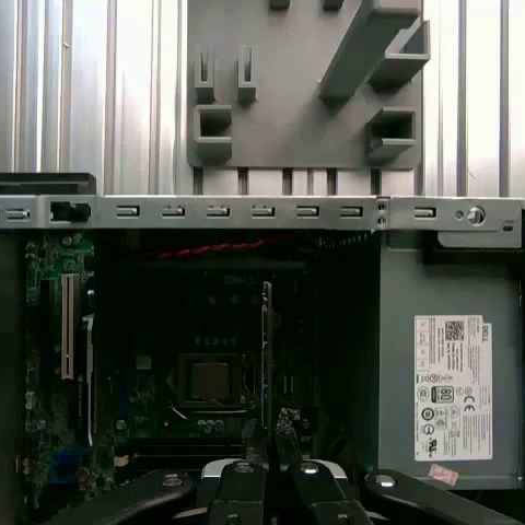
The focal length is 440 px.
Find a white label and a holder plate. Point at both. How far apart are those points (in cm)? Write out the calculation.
White label: pixel (452, 371), depth ~ 22.9 cm
Holder plate: pixel (296, 130), depth ~ 37.7 cm
Difference across the image ~ 18.6 cm
Depth difference = 37.7 - 22.9 = 14.8 cm
Total distance = sqrt(difference across the image**2 + depth difference**2) = sqrt(18.6**2 + 14.8**2) = 23.8 cm
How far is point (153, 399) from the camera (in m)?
0.36
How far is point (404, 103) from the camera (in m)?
0.38
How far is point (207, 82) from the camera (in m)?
0.35
